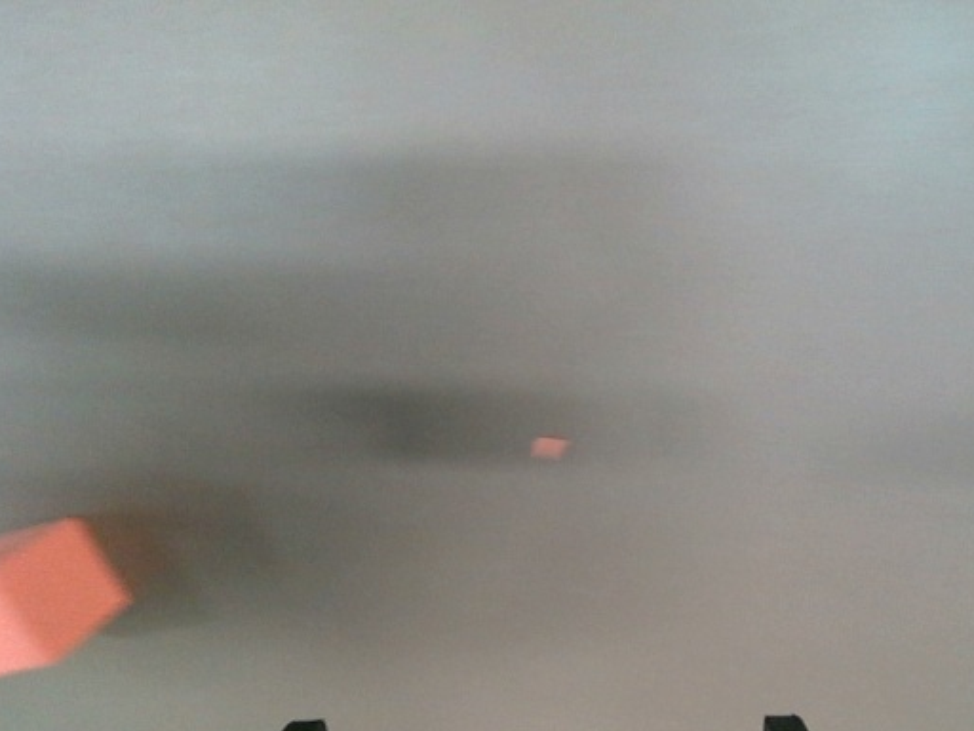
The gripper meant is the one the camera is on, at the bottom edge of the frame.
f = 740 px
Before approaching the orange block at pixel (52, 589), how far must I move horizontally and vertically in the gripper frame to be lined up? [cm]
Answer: Left: 28.1 centimetres / down: 3.7 centimetres
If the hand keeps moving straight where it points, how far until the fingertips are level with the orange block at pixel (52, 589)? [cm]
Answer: Approx. 23.0 centimetres
